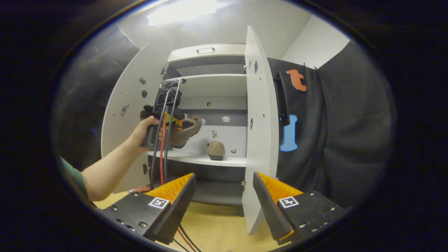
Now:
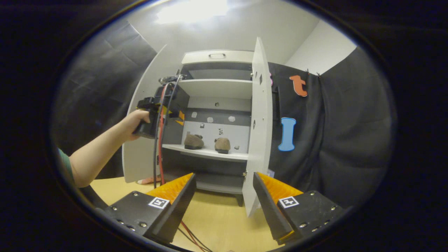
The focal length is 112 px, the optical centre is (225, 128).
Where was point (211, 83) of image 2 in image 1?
[200, 80]
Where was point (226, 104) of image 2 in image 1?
[219, 103]
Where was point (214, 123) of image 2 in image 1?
[207, 124]
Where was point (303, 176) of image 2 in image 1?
[308, 177]
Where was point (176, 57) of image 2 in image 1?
[162, 55]
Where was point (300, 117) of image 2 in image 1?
[301, 114]
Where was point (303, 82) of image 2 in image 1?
[301, 76]
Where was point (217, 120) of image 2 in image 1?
[210, 121]
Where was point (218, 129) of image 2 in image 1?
[211, 132]
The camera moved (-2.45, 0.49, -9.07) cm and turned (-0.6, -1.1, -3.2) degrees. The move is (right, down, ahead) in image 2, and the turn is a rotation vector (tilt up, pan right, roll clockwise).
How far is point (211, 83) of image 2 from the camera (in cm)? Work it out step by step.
Match in image 1: (200, 80)
Lens distortion: too large to triangulate
Depth by eye: about 64.3 cm
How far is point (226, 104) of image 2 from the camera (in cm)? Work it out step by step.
Match in image 1: (219, 103)
Lens distortion: small
With the camera's turn undone = (219, 103) rotated by (0.6, 1.1, 3.2) degrees = (223, 102)
Disparity in x = 223 - 226 = -3 px, too small to triangulate
Depth by eye: about 84.0 cm
